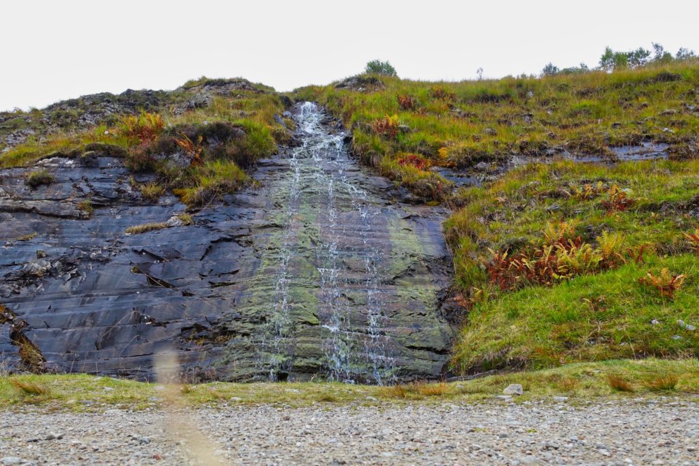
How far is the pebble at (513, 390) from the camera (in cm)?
602.7
